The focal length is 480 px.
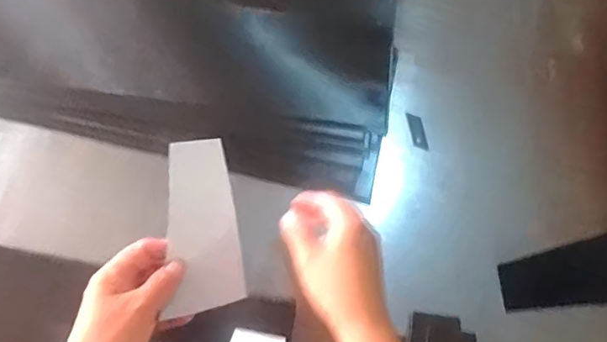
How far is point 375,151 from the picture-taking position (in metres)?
0.550

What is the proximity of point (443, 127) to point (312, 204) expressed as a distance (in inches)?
9.19

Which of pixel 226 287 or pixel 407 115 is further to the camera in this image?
pixel 407 115

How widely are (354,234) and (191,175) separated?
149mm

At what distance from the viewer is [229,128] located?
564 millimetres

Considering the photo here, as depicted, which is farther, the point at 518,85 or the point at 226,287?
the point at 518,85

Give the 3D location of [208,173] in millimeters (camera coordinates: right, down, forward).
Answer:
(-85, 2, 423)

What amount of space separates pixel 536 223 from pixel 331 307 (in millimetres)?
290

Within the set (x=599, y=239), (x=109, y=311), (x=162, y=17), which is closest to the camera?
(x=109, y=311)

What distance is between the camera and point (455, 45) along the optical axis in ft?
1.986

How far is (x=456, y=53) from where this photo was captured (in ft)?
1.979

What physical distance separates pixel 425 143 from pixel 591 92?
0.720ft

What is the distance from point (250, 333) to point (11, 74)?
406 millimetres

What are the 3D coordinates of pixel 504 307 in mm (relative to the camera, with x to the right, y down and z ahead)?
(211, 144, 500)

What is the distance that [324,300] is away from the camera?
0.370 metres

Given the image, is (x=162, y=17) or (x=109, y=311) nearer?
(x=109, y=311)

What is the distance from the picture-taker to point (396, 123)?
22.11 inches

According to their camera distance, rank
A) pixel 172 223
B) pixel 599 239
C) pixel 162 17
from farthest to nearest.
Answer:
pixel 162 17
pixel 599 239
pixel 172 223

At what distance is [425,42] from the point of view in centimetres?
60.4

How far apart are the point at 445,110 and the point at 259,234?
0.268 m

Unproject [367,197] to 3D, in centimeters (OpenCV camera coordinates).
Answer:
(7.2, 3.0, 53.3)

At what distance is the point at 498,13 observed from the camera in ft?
2.037

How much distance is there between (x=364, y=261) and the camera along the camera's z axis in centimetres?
38.6
